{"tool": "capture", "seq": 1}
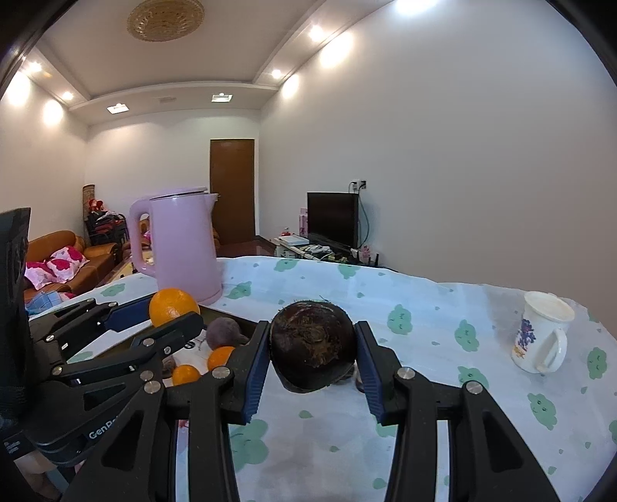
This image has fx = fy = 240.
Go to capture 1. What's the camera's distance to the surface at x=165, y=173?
Around 3.40 m

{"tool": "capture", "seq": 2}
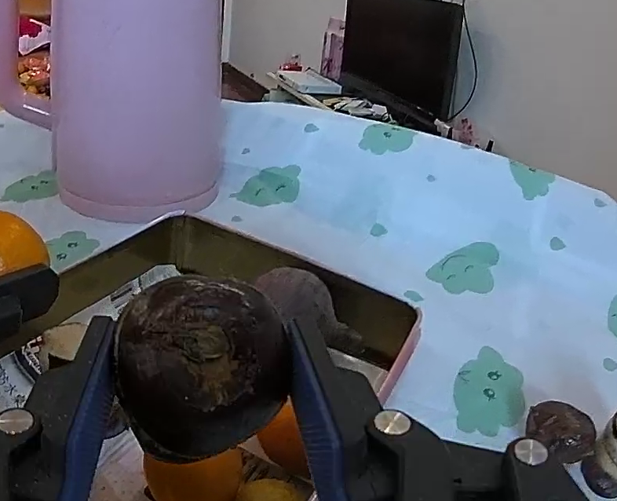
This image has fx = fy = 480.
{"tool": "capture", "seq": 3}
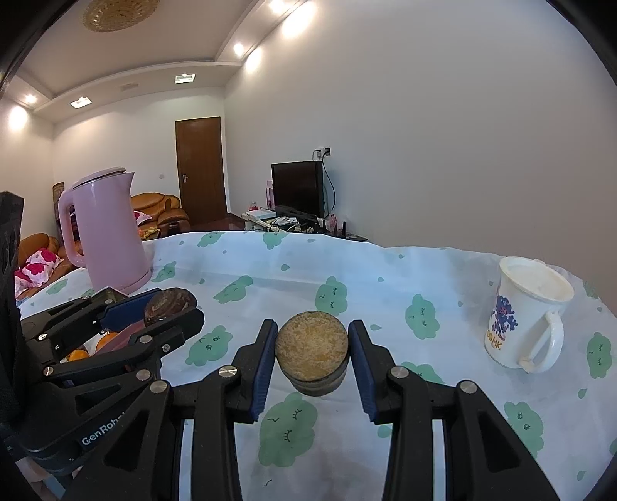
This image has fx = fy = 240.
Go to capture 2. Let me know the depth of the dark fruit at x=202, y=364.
Around 0.10 m

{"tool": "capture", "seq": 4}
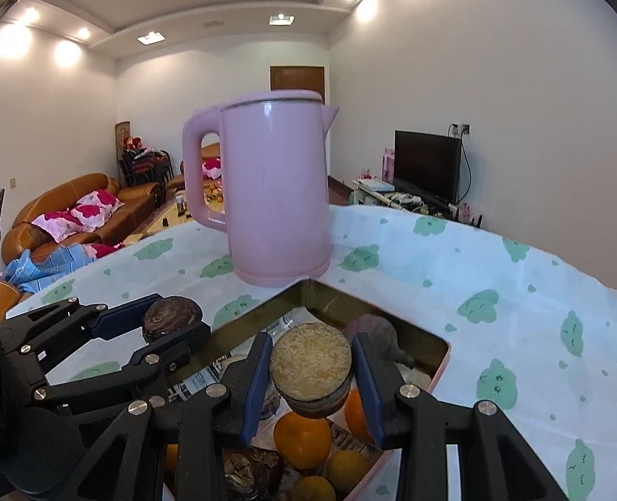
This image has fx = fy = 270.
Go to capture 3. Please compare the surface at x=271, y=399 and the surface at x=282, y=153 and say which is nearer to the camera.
The surface at x=271, y=399

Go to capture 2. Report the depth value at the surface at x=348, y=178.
Around 0.40 m

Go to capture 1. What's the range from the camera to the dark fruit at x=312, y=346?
Around 0.10 m

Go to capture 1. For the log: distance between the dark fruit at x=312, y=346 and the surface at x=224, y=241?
Around 4.48 m

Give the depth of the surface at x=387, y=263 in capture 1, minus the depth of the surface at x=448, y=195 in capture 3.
0.69 m

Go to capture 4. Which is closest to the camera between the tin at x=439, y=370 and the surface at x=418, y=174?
The tin at x=439, y=370

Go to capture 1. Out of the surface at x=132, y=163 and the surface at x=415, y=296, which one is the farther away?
The surface at x=132, y=163

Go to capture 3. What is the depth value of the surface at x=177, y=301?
Around 0.14 m

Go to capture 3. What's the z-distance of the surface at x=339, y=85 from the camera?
Around 1.37 m

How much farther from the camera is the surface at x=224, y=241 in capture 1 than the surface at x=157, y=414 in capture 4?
4.18 m

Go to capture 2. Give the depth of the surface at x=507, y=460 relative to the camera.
Around 0.08 m

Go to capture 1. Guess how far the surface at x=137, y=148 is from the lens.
Around 3.00 m

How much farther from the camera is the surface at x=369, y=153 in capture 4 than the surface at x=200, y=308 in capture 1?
2.51 m

